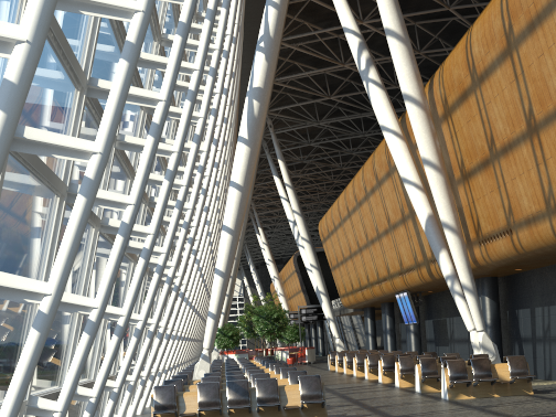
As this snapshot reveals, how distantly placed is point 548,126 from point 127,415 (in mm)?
10309

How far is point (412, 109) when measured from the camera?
25232mm

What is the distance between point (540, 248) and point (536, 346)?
21.0ft

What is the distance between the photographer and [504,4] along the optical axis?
19.1m

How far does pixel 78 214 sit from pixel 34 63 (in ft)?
8.83

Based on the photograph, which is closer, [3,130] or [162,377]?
[3,130]

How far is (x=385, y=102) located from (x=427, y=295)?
13838mm

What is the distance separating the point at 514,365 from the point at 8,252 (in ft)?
50.3

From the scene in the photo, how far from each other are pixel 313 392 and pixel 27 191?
10.2m

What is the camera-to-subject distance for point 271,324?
5758cm

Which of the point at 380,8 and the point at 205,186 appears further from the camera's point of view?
the point at 380,8

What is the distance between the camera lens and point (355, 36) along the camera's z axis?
97.1 ft

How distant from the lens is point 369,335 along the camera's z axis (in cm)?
5290

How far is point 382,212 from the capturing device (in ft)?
118

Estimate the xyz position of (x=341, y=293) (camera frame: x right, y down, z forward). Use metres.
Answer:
(3.51, 4.74, 53.71)

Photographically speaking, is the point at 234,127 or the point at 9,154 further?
the point at 234,127

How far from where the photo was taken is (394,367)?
30.0 metres

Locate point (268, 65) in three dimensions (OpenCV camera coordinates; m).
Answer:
(-0.24, -3.50, 24.85)

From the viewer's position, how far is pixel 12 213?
823 centimetres

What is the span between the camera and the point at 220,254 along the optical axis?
82.8ft

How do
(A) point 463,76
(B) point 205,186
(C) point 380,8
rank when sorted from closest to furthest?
1. (B) point 205,186
2. (A) point 463,76
3. (C) point 380,8

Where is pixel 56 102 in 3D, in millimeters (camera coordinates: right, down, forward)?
(-2071, -982, 9276)

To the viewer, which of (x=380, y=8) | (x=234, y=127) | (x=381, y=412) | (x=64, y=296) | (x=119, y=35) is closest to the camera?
(x=64, y=296)
